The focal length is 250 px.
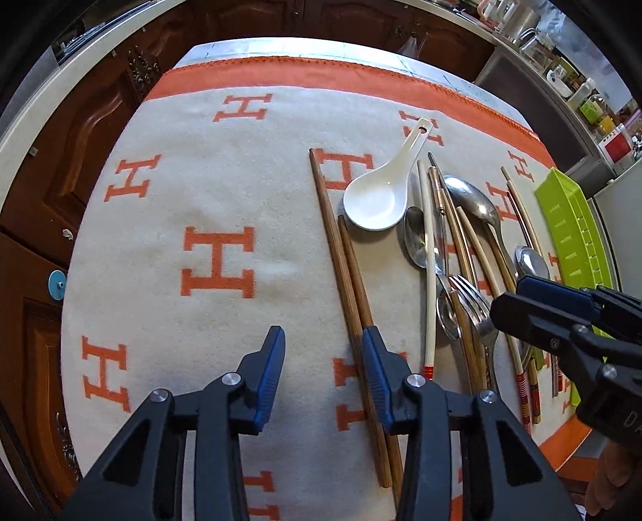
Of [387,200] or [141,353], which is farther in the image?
[387,200]

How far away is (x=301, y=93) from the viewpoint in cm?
19.3

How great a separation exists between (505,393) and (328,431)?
14.3cm

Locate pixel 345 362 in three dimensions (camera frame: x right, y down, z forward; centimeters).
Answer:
(1.4, 5.0, 13.1)

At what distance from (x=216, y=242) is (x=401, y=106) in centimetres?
23.0

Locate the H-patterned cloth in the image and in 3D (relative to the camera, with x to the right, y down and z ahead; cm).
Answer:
(216, 208), at (-6.7, -4.1, 14.6)

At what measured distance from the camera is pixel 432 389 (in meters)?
0.07

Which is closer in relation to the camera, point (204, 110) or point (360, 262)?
point (360, 262)

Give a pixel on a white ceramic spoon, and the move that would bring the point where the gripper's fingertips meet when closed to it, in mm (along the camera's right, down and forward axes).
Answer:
[378, 192], offset (40, -89, 29)

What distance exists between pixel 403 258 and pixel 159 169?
0.19 meters

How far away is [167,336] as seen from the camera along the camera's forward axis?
119 millimetres

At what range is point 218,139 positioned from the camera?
16.3cm

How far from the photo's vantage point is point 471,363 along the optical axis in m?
0.13

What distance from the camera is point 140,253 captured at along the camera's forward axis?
0.426 ft

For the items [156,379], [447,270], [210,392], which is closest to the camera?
[210,392]

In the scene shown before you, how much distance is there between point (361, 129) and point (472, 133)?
0.517ft

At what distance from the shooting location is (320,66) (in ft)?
0.71

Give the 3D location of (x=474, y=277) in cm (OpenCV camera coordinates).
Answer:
(11.2, 0.4, 15.4)

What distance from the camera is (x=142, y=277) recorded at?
0.13 metres
